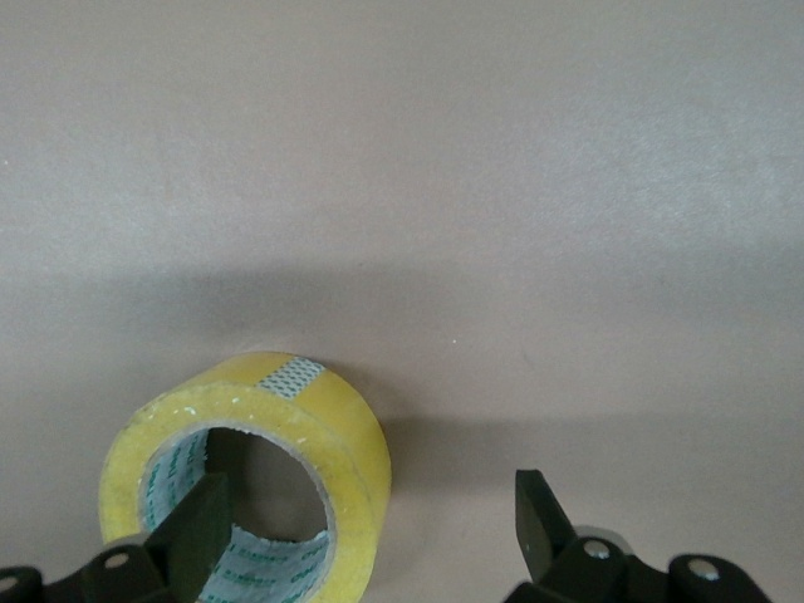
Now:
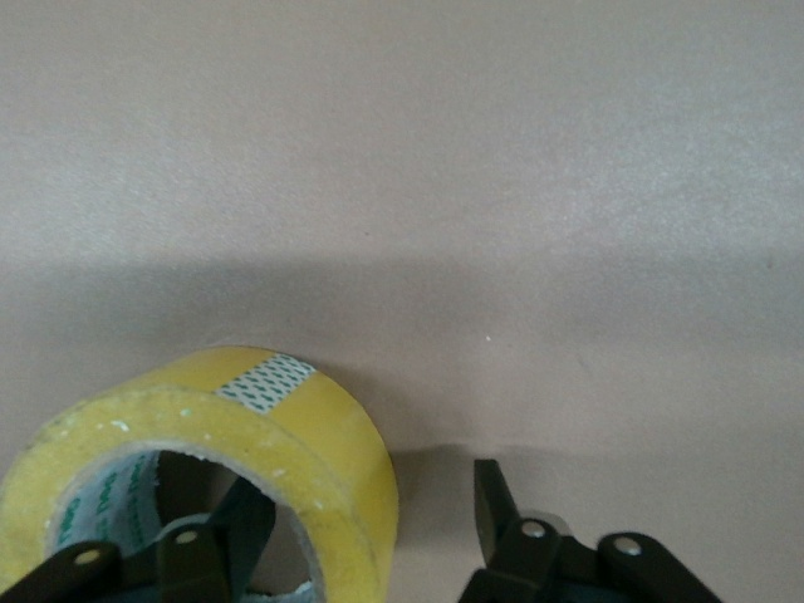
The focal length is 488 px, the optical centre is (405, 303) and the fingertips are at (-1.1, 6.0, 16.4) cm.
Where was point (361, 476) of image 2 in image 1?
[360, 442]
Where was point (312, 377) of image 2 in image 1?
[322, 374]
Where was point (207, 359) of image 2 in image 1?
[246, 362]
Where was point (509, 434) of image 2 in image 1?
[473, 412]
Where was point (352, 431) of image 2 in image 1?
[353, 412]
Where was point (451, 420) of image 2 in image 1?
[429, 403]
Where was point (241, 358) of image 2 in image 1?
[270, 361]
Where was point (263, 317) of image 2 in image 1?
[284, 329]
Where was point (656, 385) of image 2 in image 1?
[582, 372]
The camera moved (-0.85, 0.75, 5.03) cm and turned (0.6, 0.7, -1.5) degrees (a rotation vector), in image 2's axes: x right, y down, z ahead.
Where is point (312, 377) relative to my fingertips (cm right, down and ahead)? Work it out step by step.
In image 1: (322, 374)
Lens distortion: small
Corrected for the turn = (322, 374) rotated by (-0.6, -0.7, 1.5) degrees = (314, 377)
Shift in x = 314 - 312 = 2 px, too small to triangulate
Estimated depth ≈ 15.5 cm
Right of the camera = (x - centre x) × depth / focal length = (312 - 405) × 15.5 / 488 = -3.0 cm
Down from the camera = (y - centre y) × depth / focal length = (377 - 303) × 15.5 / 488 = 2.4 cm
Offset = (right, down, depth) - fingertips = (-3.0, 2.4, 15.5) - (-1.1, 6.0, 16.4) = (-1.9, -3.6, -0.9) cm
If I closed now, would that point be between the fingertips? no
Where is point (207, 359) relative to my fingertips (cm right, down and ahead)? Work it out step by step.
In image 1: (246, 362)
Lens distortion: small
Corrected for the turn = (246, 362) rotated by (-0.6, -0.7, 1.5) degrees = (238, 363)
Shift in x = 238 - 207 = 31 px
Pixels from centre = 238 - 405 = -167 px
Depth = (focal length × move right - pixels from centre × move ahead) / shift = (488 × (-0.85) - (-167) × 5.03) / 31 = (-414.8 - (-840.01)) / 31 = 425.21 / 31 = 13.7 cm
Right of the camera = (x - centre x) × depth / focal length = (207 - 405) × 13.7 / 488 = -5.6 cm
Down from the camera = (y - centre y) × depth / focal length = (359 - 303) × 13.7 / 488 = 1.6 cm
Offset = (right, down, depth) - fingertips = (-5.6, 1.6, 13.7) - (-1.1, 6.0, 16.4) = (-4.5, -4.4, -2.7) cm
If I closed now, would that point be between the fingertips? no
